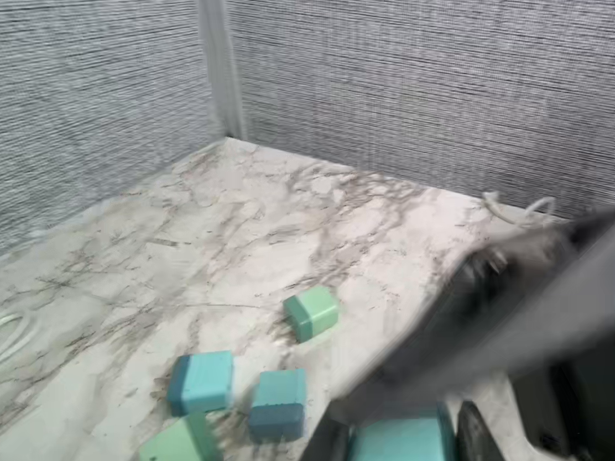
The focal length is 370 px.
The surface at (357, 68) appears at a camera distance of 0.650 m.
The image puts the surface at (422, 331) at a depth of 0.097 m.
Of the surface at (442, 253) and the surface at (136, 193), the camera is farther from the surface at (136, 193).
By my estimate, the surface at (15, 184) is 0.584 m from the camera.
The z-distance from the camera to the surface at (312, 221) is 0.551 m.
